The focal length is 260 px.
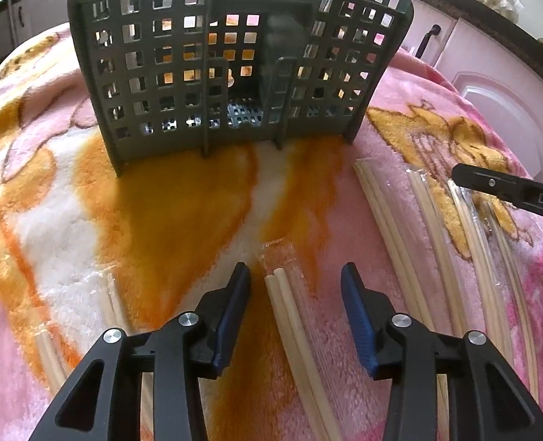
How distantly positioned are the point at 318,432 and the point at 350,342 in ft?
0.154

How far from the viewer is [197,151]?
0.522 ft

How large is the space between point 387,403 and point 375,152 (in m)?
0.172

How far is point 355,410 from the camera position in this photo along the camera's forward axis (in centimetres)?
9.3

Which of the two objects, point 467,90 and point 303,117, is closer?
point 303,117

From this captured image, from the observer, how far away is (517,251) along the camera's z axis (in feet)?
0.521

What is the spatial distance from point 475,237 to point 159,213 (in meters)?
0.214

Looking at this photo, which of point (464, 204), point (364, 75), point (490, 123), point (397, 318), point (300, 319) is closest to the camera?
point (397, 318)

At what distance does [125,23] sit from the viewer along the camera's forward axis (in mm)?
75

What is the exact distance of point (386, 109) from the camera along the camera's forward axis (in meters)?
0.229

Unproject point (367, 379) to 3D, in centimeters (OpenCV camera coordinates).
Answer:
(4.3, 7.6, 10.1)

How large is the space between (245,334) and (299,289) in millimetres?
34

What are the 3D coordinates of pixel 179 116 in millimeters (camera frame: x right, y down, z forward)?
(-52, -57, 132)

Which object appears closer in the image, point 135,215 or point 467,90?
point 135,215

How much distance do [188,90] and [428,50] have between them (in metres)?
0.521

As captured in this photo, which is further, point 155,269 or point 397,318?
point 155,269

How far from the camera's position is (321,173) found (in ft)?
0.542

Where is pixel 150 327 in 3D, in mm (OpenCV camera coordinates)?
(-55, 48, 102)

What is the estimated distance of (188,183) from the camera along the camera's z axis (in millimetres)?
146

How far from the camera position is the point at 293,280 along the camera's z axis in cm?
12.5

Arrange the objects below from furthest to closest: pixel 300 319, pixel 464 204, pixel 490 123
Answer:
pixel 490 123
pixel 464 204
pixel 300 319

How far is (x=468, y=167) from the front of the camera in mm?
159

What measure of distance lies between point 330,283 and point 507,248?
0.175 metres
